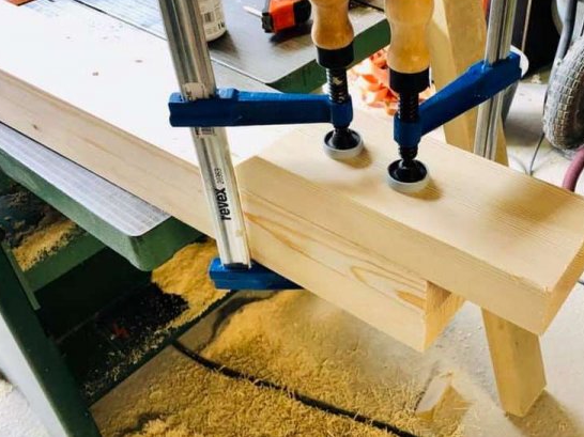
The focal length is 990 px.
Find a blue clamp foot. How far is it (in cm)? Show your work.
Pixel: (248, 278)
Endpoints: (210, 274), (301, 287)
Apparent span = sqrt((301 - 210)**2 + (287 - 274)**2) = 92 px
Real span ~ 10.1 cm
Distance from the camera = focal length * real span / apparent span = 990 * 10.1 / 92 = 108.7 cm
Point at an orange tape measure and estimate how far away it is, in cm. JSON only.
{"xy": [285, 10], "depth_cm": 127.7}
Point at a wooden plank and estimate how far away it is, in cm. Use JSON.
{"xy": [440, 220], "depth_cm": 95.6}
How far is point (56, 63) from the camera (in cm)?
117.0
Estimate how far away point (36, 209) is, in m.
1.358
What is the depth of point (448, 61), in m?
1.284
